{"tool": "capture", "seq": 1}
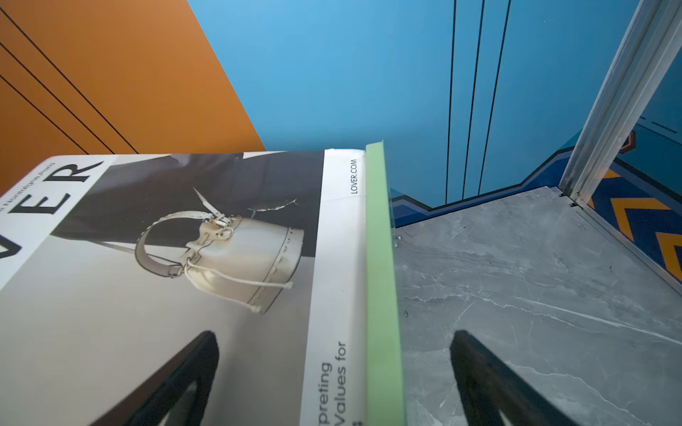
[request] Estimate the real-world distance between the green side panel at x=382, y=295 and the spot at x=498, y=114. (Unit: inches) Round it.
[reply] 18 in.
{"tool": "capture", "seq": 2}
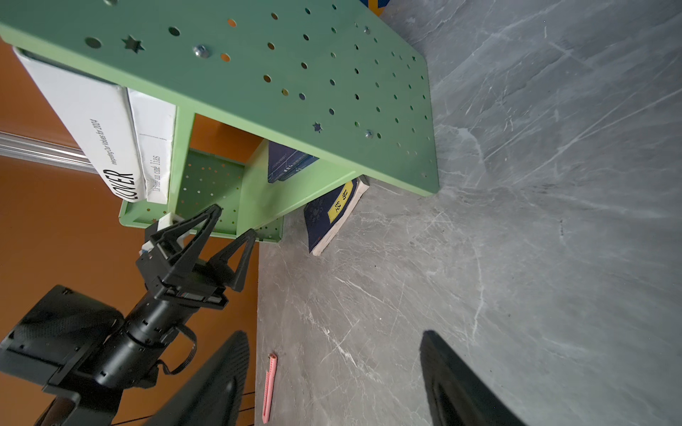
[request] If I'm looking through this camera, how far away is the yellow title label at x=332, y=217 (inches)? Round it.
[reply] 18 in.
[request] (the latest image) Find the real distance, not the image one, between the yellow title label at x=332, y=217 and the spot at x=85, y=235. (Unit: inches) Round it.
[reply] 28 in.
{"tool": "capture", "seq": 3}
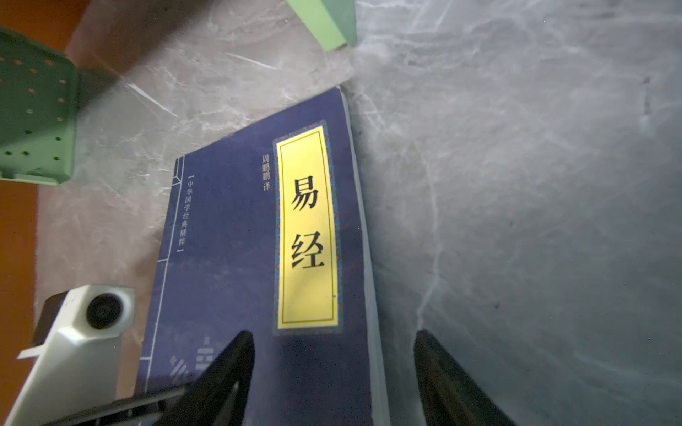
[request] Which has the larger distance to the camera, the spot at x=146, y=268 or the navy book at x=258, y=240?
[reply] The spot at x=146, y=268.
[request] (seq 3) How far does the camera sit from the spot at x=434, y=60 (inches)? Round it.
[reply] 5 in.
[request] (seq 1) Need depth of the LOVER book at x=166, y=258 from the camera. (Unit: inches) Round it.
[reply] 5 in.
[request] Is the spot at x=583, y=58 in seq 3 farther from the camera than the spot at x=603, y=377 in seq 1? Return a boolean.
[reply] False
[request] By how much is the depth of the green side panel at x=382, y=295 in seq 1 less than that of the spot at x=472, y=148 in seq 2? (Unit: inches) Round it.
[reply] 7 in.
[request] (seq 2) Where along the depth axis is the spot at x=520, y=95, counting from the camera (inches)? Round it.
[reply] 9 in.
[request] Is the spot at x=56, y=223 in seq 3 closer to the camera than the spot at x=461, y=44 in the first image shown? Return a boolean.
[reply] False
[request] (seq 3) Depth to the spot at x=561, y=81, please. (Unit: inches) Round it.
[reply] 4 in.
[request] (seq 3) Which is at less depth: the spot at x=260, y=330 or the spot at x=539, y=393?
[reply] The spot at x=539, y=393.
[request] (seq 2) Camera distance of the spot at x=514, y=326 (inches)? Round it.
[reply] 8 in.
